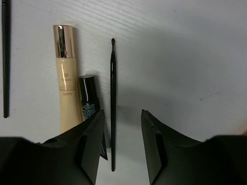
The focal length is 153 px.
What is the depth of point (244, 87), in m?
0.149
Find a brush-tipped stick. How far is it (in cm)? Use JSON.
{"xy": [113, 104], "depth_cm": 16.6}
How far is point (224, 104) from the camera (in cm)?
15.6
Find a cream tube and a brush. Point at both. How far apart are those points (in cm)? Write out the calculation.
Cream tube: pixel (67, 88), depth ~ 15.0 cm
Brush: pixel (113, 88), depth ~ 15.9 cm
Difference across the image ~ 4.5 cm
Depth difference = 15.9 - 15.0 = 0.9 cm
Straight-line distance = sqrt(difference across the image**2 + depth difference**2) = sqrt(4.5**2 + 0.9**2) = 4.6 cm
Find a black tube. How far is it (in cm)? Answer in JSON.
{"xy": [89, 94], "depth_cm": 15.2}
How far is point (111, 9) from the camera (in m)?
0.138
